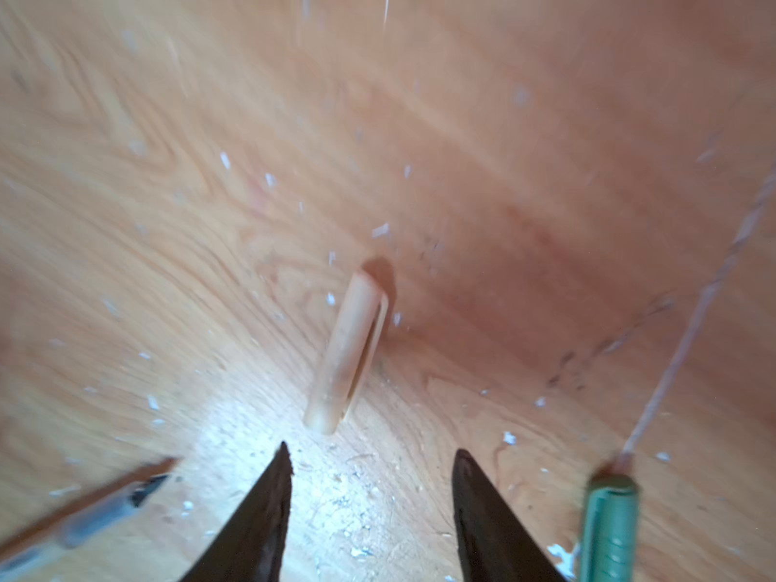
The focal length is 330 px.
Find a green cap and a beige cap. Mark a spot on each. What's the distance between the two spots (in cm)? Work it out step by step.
Green cap: pixel (609, 529), depth ~ 12.5 cm
Beige cap: pixel (347, 353), depth ~ 13.0 cm
Difference in the image plane ~ 11.8 cm
Depth difference = 13.0 - 12.5 = 0.5 cm
Straight-line distance = sqrt(difference in the image plane**2 + depth difference**2) = sqrt(11.8**2 + 0.5**2) = 11.8 cm
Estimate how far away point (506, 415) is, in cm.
13.1
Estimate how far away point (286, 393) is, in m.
0.132
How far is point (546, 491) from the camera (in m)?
0.133
